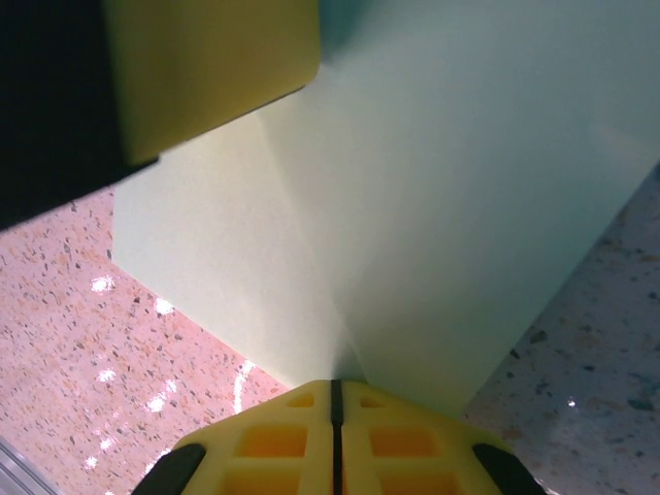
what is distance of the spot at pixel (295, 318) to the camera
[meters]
0.092 m.

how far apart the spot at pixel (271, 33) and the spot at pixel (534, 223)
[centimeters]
4.6 cm.

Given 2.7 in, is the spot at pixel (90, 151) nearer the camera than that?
Yep.

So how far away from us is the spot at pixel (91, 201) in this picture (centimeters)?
11.1 cm.

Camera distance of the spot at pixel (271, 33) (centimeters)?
4.5 cm.

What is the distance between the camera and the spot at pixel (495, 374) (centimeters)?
7.4 cm.

